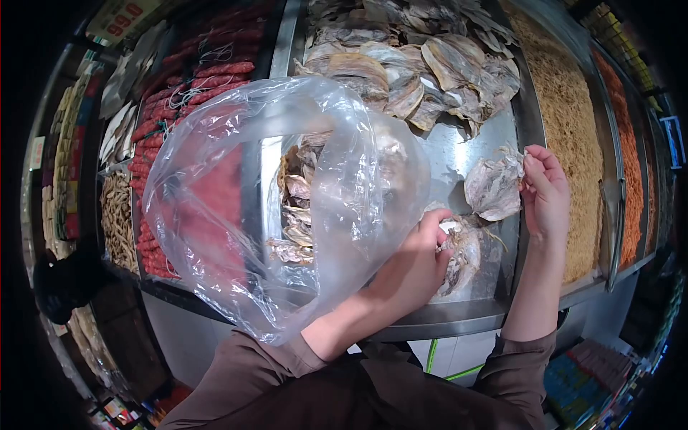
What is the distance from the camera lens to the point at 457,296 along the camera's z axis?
33.3 cm

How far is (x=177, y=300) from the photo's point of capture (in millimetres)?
319

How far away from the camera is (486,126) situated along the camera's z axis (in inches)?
11.94

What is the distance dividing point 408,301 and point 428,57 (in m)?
0.32

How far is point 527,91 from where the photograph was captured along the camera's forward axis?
0.903ft

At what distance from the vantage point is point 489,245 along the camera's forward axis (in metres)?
0.33

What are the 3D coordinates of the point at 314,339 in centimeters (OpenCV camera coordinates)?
(-4.8, 14.0, 22.4)

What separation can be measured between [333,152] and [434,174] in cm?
22.3

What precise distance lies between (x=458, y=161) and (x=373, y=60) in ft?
0.66

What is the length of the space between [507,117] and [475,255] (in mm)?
258

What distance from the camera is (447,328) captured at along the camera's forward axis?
0.28 m

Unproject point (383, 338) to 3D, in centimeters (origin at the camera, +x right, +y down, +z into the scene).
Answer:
(4.1, 17.9, 29.1)

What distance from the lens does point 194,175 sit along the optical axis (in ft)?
0.48

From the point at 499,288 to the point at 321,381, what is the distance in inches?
13.29

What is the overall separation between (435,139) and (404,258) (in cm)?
20.0

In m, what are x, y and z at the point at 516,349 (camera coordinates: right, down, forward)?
(0.244, 0.200, 0.221)

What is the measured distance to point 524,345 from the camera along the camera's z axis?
0.21 m

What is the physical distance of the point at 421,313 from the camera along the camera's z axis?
333 millimetres
